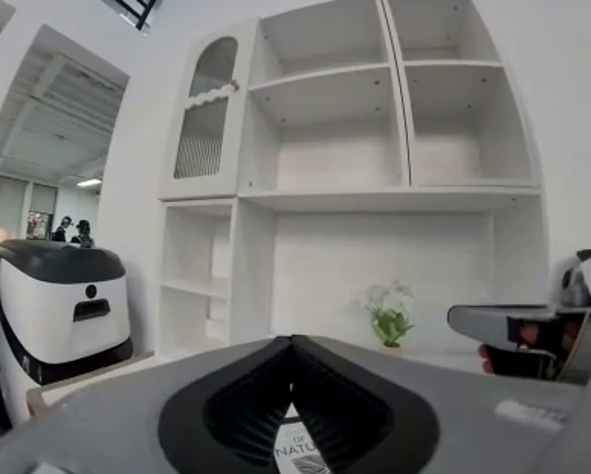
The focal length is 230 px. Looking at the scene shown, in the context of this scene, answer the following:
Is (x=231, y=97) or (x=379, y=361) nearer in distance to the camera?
(x=379, y=361)

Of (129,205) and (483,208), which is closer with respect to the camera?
(483,208)

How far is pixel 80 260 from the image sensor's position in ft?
2.275

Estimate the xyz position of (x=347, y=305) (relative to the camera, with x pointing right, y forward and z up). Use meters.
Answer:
(0.163, 0.706, -0.216)

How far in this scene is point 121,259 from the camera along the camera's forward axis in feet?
3.640

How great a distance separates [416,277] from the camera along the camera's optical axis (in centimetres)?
64.3

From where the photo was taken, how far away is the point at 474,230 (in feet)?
1.938

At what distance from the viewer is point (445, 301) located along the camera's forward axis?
1.990 feet

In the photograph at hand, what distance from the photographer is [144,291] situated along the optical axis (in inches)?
40.02

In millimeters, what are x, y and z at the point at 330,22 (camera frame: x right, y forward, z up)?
(122, 597, 731)

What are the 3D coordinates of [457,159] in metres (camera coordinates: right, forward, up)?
(0.510, 0.613, 0.236)

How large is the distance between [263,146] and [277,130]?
14.5cm

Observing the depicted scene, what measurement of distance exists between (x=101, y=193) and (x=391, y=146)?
1.732m

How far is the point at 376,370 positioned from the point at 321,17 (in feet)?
3.066

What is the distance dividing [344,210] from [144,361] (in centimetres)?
78.5

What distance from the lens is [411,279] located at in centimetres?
64.7

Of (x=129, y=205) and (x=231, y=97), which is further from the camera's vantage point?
(x=129, y=205)

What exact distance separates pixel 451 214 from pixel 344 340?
51.1 centimetres

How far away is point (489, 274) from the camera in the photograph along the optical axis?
0.565 metres

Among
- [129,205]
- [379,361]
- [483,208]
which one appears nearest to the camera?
[379,361]

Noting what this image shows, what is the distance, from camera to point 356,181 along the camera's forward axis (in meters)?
0.719

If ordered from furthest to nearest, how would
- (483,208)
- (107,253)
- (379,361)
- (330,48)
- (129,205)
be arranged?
1. (129,205)
2. (107,253)
3. (330,48)
4. (483,208)
5. (379,361)

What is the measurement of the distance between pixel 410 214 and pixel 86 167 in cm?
557.2
